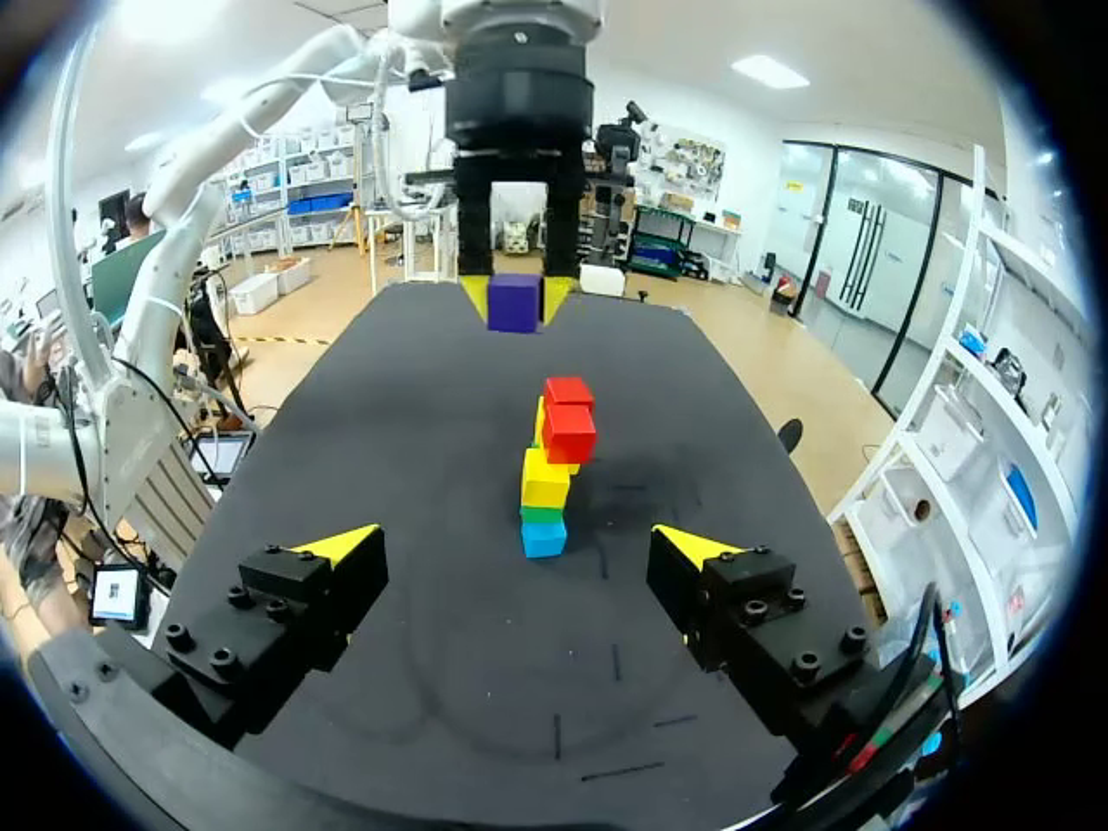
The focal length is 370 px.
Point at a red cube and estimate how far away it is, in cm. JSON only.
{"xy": [566, 428], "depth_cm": 23.9}
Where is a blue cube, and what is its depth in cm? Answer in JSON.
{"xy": [544, 537], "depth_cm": 27.0}
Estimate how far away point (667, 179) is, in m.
3.557
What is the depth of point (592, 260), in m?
2.660
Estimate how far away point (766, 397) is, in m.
1.981
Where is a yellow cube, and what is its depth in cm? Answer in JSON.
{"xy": [544, 489], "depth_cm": 24.7}
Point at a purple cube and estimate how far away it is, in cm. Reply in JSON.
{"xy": [513, 293], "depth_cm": 21.0}
